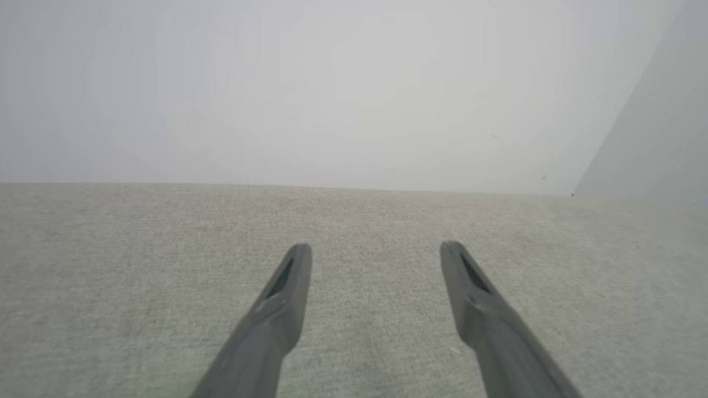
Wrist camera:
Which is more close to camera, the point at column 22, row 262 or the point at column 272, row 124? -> The point at column 22, row 262 is in front.
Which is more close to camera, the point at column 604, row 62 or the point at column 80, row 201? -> The point at column 80, row 201 is in front.
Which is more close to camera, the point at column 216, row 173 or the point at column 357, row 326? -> The point at column 357, row 326 is in front.
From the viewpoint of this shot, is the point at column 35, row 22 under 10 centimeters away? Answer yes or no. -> No
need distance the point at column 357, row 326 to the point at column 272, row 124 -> Somewhere around 30.7 centimeters.
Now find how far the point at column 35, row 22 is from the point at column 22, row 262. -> Somewhere around 25.6 centimeters.
